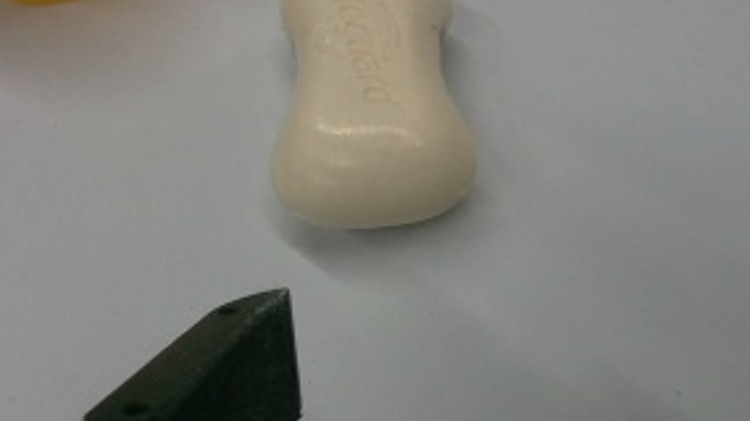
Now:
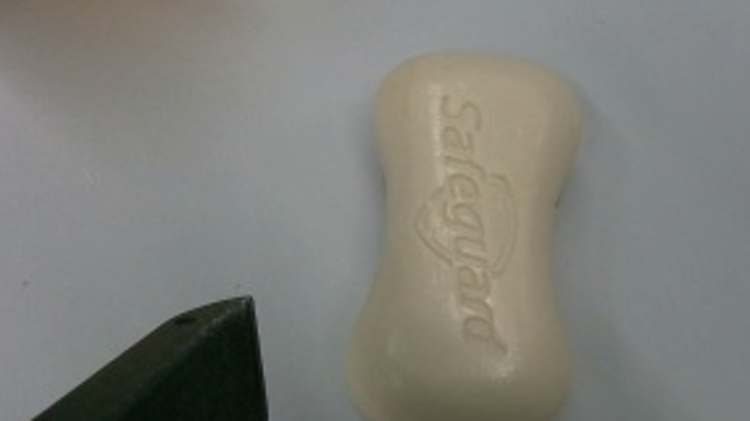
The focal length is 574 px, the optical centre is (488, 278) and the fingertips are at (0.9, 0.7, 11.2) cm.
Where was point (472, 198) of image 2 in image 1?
[358, 18]
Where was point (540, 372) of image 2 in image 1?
[437, 124]
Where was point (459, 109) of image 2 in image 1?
out of view
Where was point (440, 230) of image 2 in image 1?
[335, 40]
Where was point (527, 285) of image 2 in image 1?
[414, 65]
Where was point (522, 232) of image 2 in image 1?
[404, 34]
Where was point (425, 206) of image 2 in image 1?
[321, 29]
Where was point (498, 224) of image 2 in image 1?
[382, 31]
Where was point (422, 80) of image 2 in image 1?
out of view
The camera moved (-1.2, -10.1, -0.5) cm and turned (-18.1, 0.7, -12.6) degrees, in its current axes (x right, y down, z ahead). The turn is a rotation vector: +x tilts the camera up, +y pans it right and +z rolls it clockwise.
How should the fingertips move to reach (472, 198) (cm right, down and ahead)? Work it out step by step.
In image 1: (358, 18)
Lens distortion: small
Corrected for the turn = (358, 18) rotated by (18.1, -0.7, 12.6) degrees = (416, -279)
Disparity in y = -279 - 198 = -477 px
Pixels from centre = -279 - 278 = -557 px
Depth = (focal length · move down - pixels from centre · move ahead) / disparity = (574 · (-10.1) - (-557) · (-0.5)) / (-477) = (-5797.4 - 278.5) / (-477) = -6075.9 / (-477) = 12.7 cm
Right of the camera = (x - centre x) · depth / focal length = (472 - 488) · 12.7 / 574 = -0.4 cm
Down from the camera = (y - centre y) · depth / focal length = (198 - 278) · 12.7 / 574 = -1.8 cm
Offset = (right, down, depth) - fingertips = (-0.4, -1.8, 12.7) - (0.9, 0.7, 11.2) = (-1.3, -2.5, 1.5) cm
Between the fingers? no
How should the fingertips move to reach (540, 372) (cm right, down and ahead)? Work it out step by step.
In image 1: (437, 124)
Lens distortion: small
Corrected for the turn = (437, 124) rotated by (18.1, -0.7, 12.6) degrees = (484, -105)
Disparity in y = -105 - 372 = -477 px
Pixels from centre = -105 - 278 = -383 px
Depth = (focal length · move down - pixels from centre · move ahead) / disparity = (574 · (-10.1) - (-383) · (-0.5)) / (-477) = (-5797.4 - 191.5) / (-477) = -5988.9 / (-477) = 12.6 cm
Right of the camera = (x - centre x) · depth / focal length = (540 - 488) · 12.6 / 574 = 1.1 cm
Down from the camera = (y - centre y) · depth / focal length = (372 - 278) · 12.6 / 574 = 2.1 cm
Offset = (right, down, depth) - fingertips = (1.1, 2.1, 12.6) - (0.9, 0.7, 11.2) = (0.2, 1.4, 1.4) cm
Between the fingers? maybe
